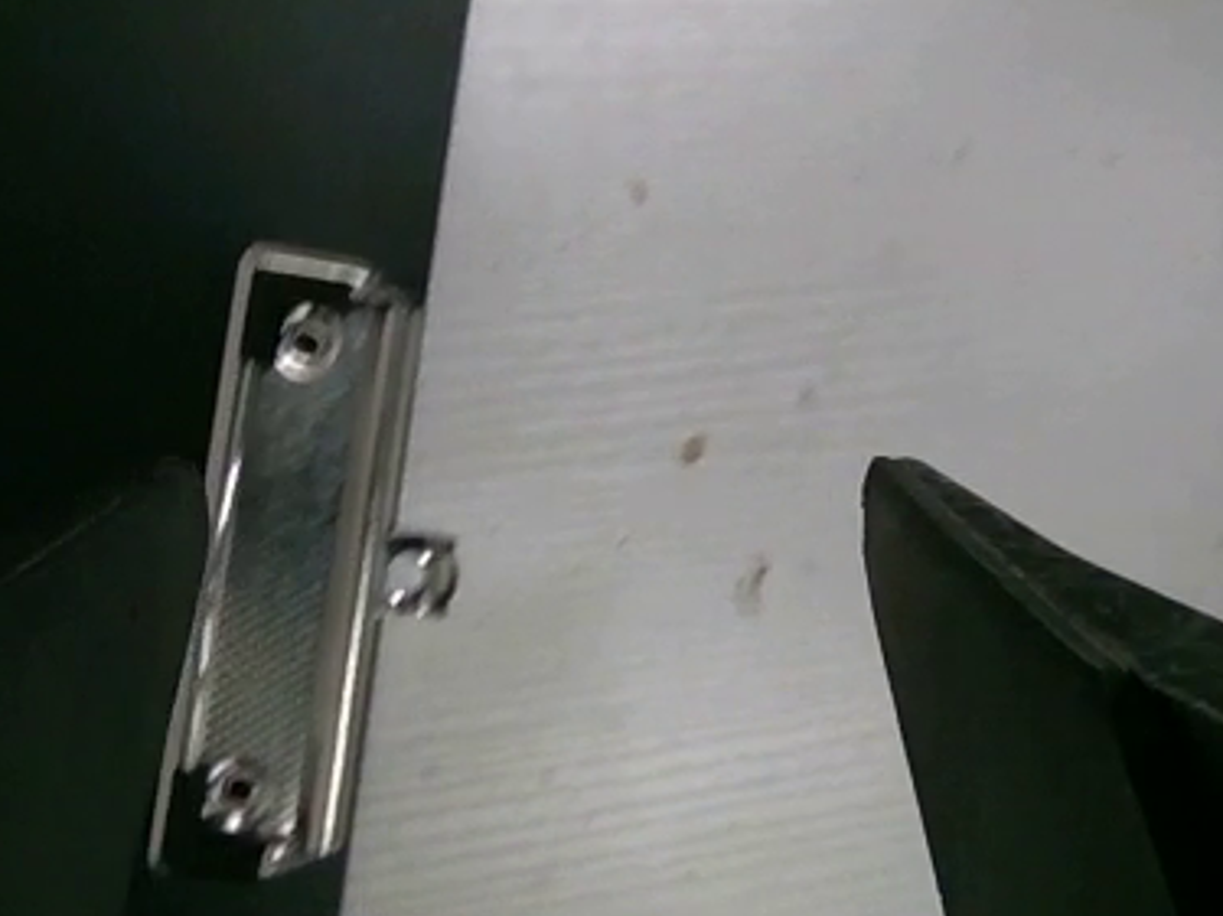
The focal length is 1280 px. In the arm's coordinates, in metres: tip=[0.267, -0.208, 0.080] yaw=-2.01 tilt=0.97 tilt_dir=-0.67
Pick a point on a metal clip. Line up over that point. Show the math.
Metal clip: pixel (314, 562)
Where the gripper would land: (416, 458)
Error right in the picture ~ -0.017 m
Error up in the picture ~ -0.016 m
Picture right, in the arm's axes = (cos(yaw), sin(yaw)) = (cos(-2.01), sin(-2.01)) = (-0.425, -0.905)
Picture up, in the arm's axes = (-sin(yaw), cos(yaw)) = (0.905, -0.425)
Move = error right * picture right + error up * picture up = -0.017 * (-0.425, -0.905) + (-0.016) * (0.905, -0.425) = (-0.007, 0.022) m
Target = tip + move = (0.267, -0.208) + (-0.007, 0.022) = (0.260, -0.186) m
Distance to move = sqrt((-0.007)**2 + 0.022**2) = 0.023 m
Already lined up (within 0.02 m)? 0.023 >= 0.02, so no
